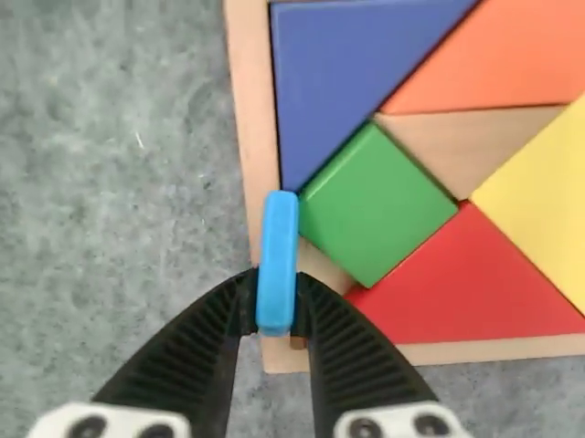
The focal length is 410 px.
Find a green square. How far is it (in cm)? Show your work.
Pixel: (374, 204)
Edge pixels: (326, 254), (415, 164)
Apparent size = √((415 − 326)² + (254 − 164)²) = 127 px
Actual size ≈ 3.7 cm
Depth = focal length × actual size / apparent size = 410 × 3.7 / 127 = 11.9 cm
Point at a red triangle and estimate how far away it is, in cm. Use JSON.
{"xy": [457, 297], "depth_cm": 13.2}
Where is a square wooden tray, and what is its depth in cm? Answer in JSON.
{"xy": [245, 119], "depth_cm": 10.9}
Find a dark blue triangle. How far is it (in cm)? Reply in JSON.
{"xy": [352, 63], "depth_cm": 10.5}
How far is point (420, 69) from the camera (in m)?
0.106
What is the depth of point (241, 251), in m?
0.134
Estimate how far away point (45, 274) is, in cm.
13.3
